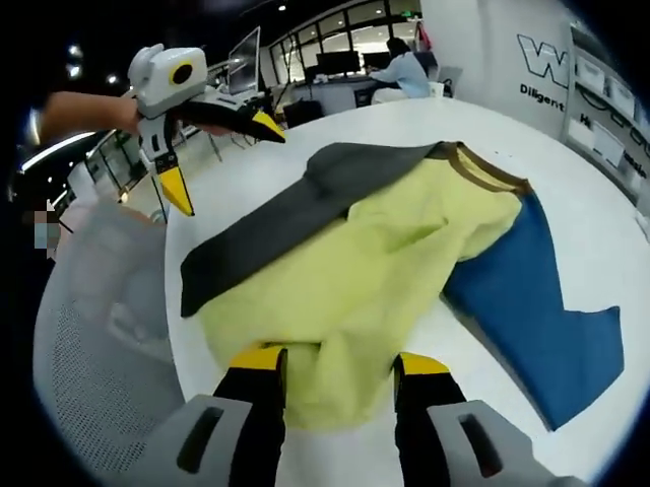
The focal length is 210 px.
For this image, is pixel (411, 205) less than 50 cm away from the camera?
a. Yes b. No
a
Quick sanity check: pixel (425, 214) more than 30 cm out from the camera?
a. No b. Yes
a
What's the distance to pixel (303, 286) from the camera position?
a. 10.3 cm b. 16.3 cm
b
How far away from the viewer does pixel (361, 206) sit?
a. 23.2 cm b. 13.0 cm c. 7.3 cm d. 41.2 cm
a
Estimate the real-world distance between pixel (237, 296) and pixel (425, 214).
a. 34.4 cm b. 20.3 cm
b
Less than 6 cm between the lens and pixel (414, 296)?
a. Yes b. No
b
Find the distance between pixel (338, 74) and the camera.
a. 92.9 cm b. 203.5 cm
b
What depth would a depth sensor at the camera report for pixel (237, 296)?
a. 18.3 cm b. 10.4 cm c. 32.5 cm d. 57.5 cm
a
